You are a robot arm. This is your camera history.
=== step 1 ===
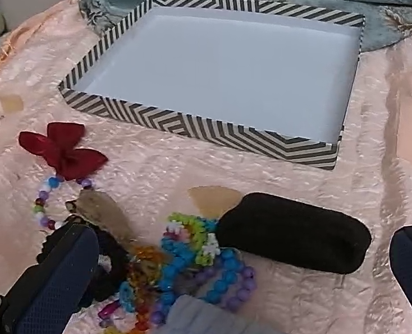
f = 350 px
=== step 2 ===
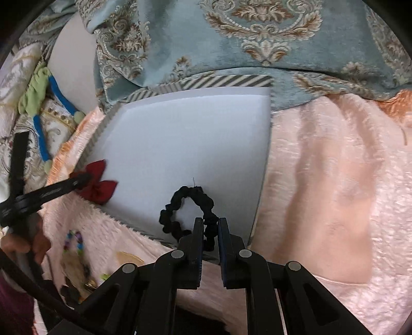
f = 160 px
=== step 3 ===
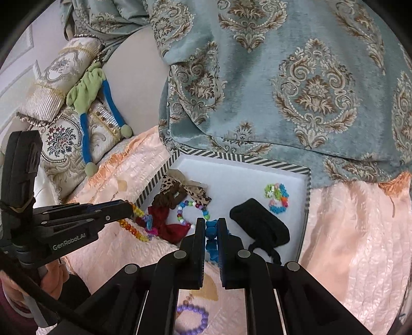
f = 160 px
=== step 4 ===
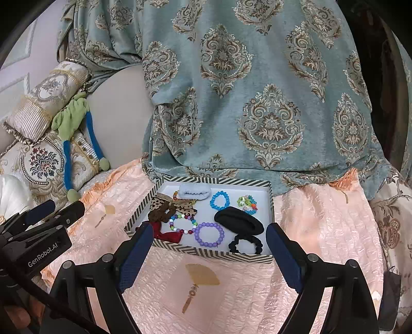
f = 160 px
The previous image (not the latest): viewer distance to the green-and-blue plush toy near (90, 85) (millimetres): 552
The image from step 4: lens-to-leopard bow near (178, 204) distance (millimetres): 404
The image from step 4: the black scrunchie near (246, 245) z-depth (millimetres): 301
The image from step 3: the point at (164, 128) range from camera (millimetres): 495
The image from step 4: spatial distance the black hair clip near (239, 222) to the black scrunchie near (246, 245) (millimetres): 52
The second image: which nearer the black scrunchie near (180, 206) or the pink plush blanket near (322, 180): pink plush blanket
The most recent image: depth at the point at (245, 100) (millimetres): 444
